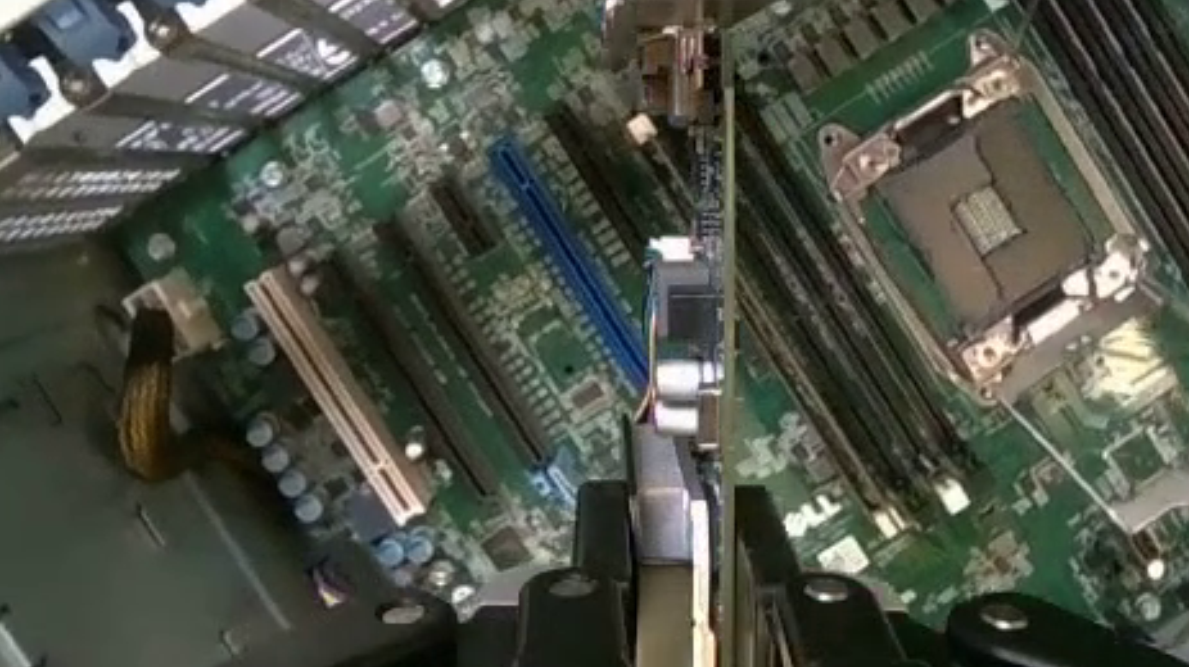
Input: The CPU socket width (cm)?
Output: 7.5 cm
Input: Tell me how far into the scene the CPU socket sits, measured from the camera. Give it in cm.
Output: 31.1 cm
